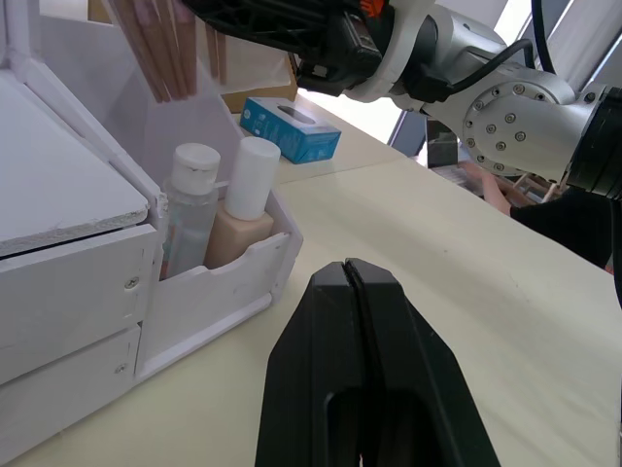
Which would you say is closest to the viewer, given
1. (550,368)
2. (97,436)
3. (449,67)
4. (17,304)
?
(17,304)

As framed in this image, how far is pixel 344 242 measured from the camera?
39.6 centimetres

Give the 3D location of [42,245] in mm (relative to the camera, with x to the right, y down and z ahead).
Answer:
(-83, 5, 119)

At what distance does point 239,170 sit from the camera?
0.718ft

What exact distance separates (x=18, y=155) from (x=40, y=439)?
0.395 ft

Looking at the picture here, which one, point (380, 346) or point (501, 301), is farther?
point (501, 301)

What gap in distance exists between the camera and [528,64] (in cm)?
23.2

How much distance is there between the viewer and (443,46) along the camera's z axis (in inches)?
8.81

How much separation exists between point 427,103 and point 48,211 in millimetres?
221

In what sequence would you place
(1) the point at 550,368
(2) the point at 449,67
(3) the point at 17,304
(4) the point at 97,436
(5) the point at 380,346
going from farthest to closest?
(1) the point at 550,368, (2) the point at 449,67, (4) the point at 97,436, (3) the point at 17,304, (5) the point at 380,346

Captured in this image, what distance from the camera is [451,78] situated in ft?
0.766

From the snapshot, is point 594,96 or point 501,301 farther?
point 501,301

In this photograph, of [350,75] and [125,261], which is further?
[350,75]

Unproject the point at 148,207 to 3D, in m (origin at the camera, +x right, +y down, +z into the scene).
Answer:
(-0.061, -0.008, 0.146)

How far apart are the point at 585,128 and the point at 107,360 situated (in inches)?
10.80

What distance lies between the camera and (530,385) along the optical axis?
0.301 m

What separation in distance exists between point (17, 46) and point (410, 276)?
34.0cm

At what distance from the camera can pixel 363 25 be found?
180 millimetres

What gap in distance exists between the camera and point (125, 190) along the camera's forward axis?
0.481ft

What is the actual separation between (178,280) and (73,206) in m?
0.071

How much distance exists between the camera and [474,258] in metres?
0.460

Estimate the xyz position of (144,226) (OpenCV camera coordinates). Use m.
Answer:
(-0.062, -0.001, 0.146)

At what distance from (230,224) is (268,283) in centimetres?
6.1
